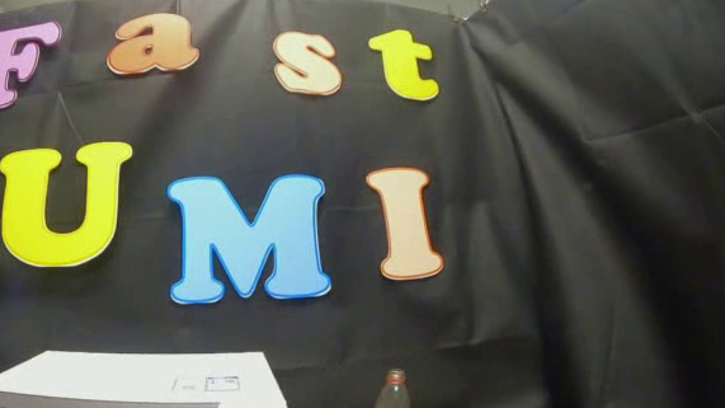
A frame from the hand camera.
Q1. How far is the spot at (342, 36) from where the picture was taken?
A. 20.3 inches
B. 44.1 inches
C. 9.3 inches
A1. B

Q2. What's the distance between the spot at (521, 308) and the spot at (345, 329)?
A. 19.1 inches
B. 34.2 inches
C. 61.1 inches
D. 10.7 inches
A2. A

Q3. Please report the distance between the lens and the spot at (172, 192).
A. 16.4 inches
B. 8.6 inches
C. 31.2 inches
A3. C

